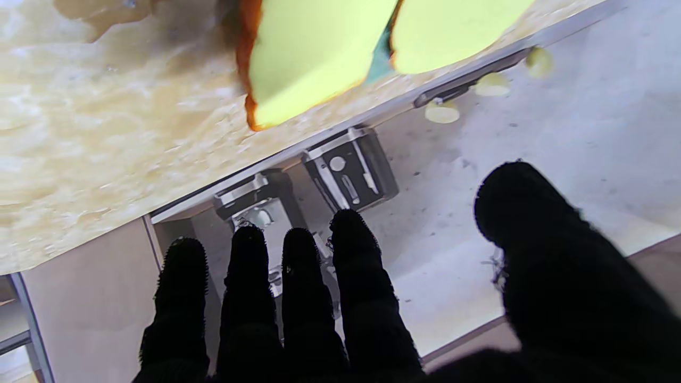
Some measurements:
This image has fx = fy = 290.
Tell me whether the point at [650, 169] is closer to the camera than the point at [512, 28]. No.
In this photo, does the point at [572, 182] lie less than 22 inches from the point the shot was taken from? Yes.
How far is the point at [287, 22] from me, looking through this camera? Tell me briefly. Close to 5.5 inches.
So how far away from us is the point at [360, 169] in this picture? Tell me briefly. About 16.2 inches from the camera.
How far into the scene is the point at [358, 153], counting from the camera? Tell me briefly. Around 16.3 inches.
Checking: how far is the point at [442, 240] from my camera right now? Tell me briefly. 15.5 inches.
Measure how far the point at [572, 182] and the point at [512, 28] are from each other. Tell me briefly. ~9.0 inches
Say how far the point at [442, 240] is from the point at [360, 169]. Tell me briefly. 5.8 inches
